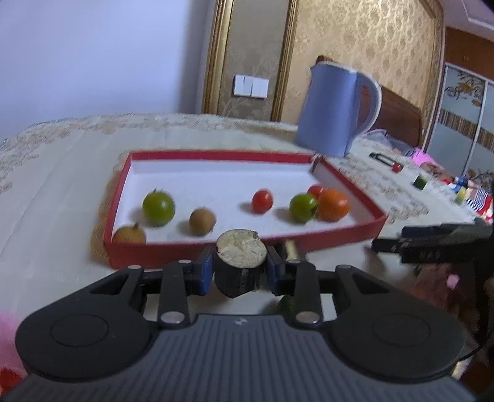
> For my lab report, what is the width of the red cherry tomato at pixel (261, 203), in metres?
about 0.025 m
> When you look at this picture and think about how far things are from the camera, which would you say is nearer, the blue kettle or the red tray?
the red tray
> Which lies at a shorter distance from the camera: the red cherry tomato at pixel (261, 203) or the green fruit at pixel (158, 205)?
the green fruit
